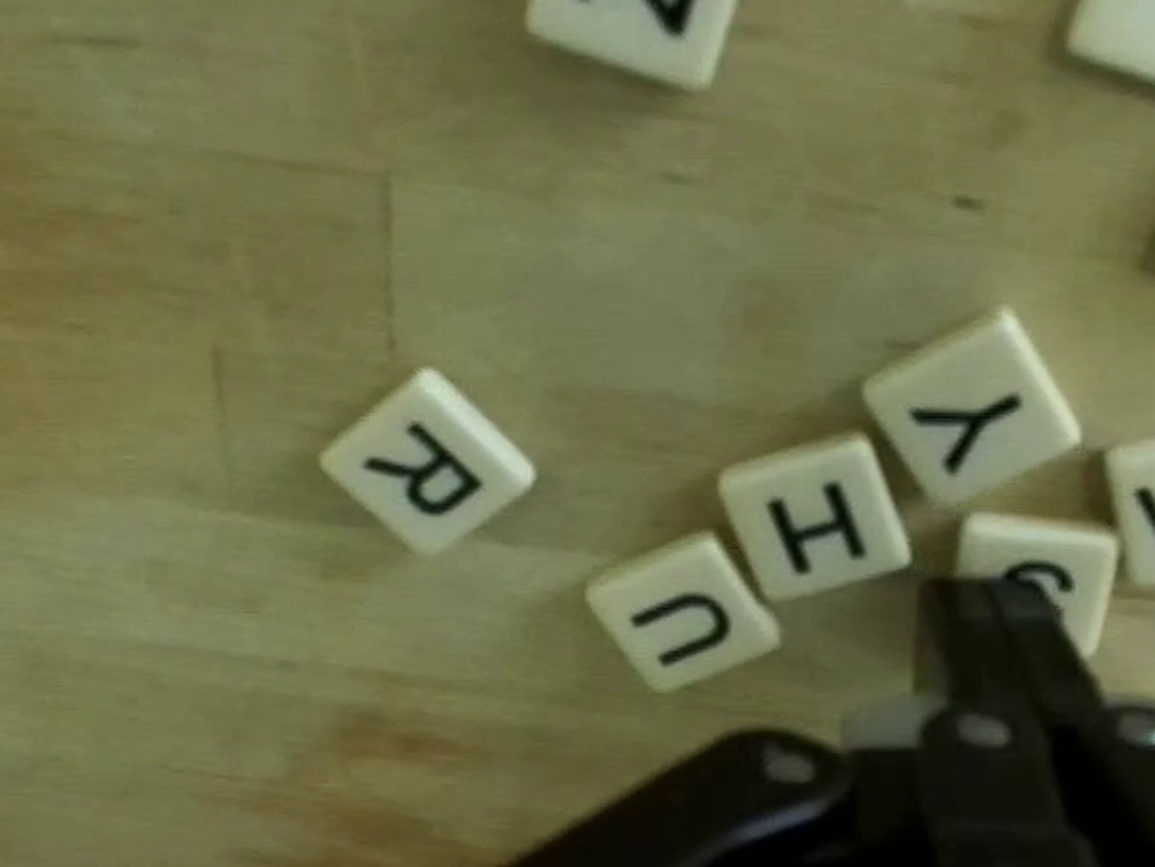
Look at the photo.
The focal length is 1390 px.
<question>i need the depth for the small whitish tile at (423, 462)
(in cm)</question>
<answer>16.3</answer>
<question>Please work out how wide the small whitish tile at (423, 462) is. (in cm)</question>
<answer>1.9</answer>
